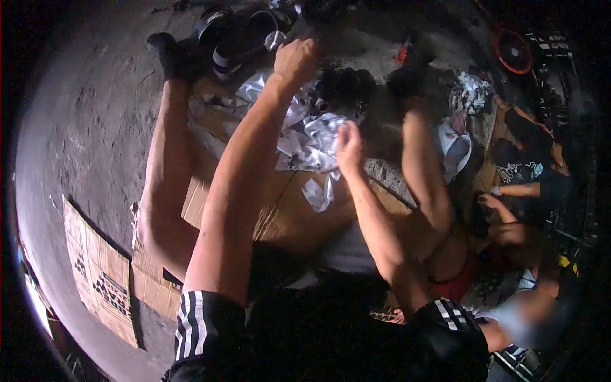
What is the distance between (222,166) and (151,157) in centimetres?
29.7

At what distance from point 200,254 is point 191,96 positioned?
17.77 inches

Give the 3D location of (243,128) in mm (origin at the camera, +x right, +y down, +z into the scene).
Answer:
(-89, -86, 240)

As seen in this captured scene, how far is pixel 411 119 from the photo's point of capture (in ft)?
1.668

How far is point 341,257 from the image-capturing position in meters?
0.512

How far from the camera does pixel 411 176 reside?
0.512 m

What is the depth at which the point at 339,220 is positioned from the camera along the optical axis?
0.536 m

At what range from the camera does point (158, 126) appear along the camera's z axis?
1.128ft

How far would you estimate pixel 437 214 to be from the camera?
48.6 cm

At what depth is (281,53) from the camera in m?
0.297

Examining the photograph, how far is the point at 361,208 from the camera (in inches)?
17.49

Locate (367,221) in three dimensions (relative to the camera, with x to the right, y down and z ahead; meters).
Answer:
(0.128, 0.065, 0.431)

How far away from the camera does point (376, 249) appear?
15.95 inches

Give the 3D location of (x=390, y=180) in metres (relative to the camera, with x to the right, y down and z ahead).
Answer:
(0.256, -0.041, 0.596)

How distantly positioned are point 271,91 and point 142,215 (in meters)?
0.389

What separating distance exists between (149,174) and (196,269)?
1.078 ft
